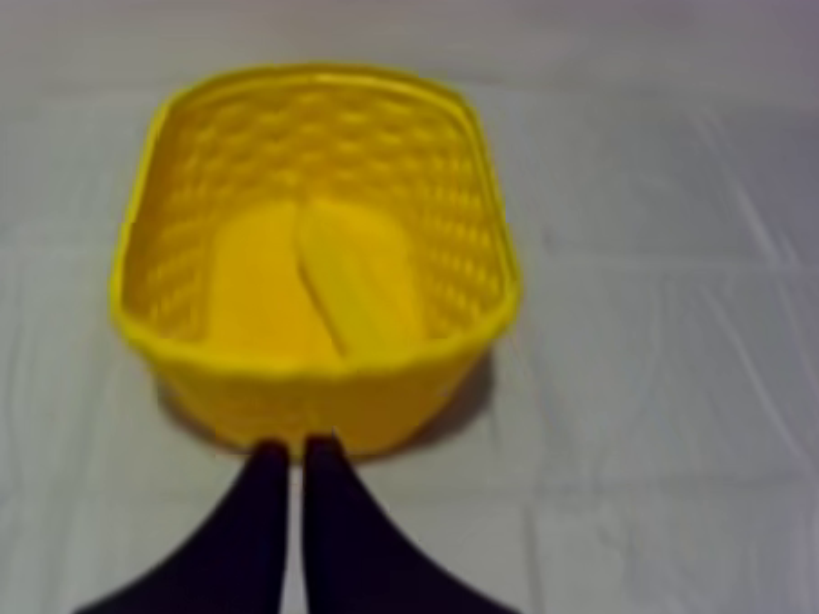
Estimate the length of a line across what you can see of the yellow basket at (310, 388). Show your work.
True size ≈ 18.2 cm
Edge pixels: (119, 233), (520, 287)
Size in pixels = sqrt((520 - 119)^2 + (287 - 233)^2) = 405 px
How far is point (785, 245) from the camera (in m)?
0.46
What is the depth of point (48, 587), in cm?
31.7
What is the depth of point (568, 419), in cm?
37.6
